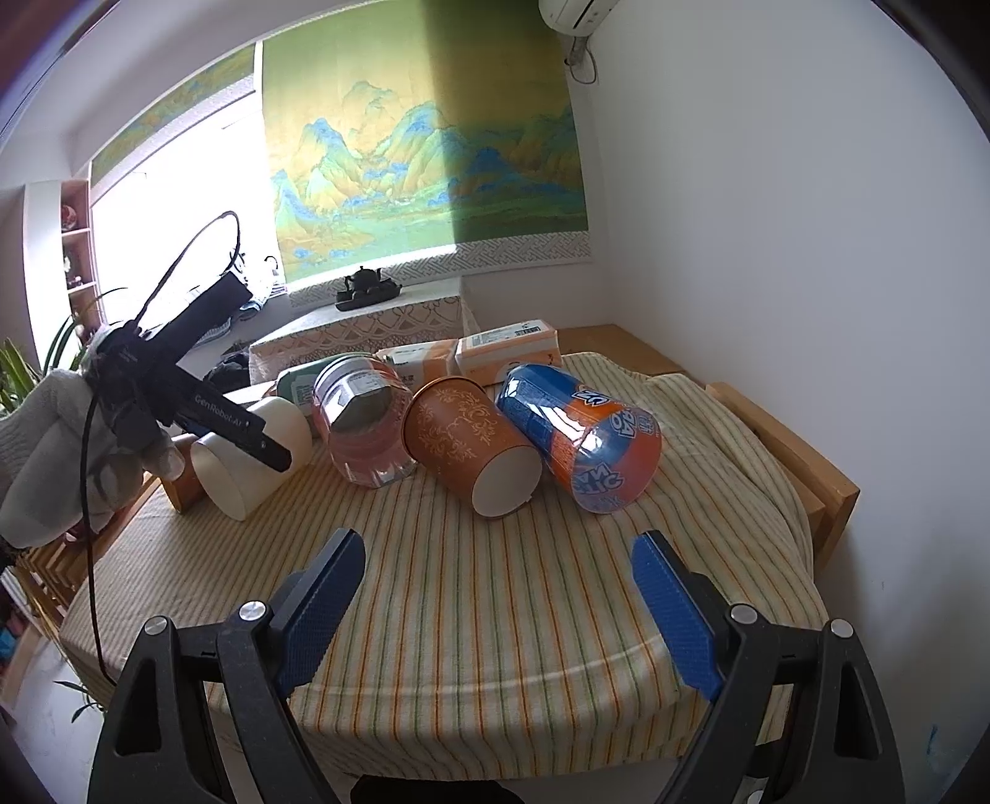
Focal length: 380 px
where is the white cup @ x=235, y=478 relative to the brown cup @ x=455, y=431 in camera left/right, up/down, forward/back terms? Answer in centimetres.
16.7 centimetres left, 3.5 centimetres down and 0.0 centimetres back
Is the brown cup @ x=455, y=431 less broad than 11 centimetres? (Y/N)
Y
